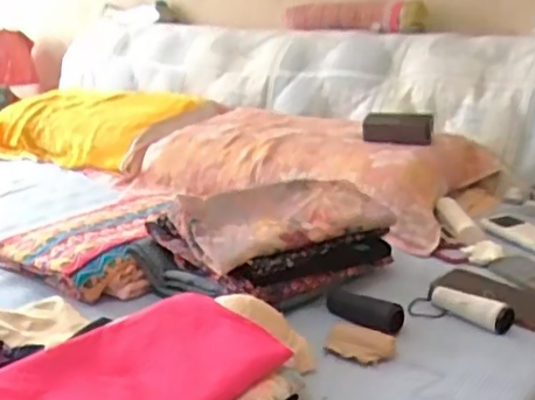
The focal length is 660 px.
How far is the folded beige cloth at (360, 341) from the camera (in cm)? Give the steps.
Endpoints: (326, 335), (395, 355)
Physical size ≈ 8.7 cm
Size in pixels = √((395 - 326)² + (355 - 335)²) = 72 px
Depth = focal length · physical size / size in pixels = 660 · 8.7 / 72 = 79.7 cm
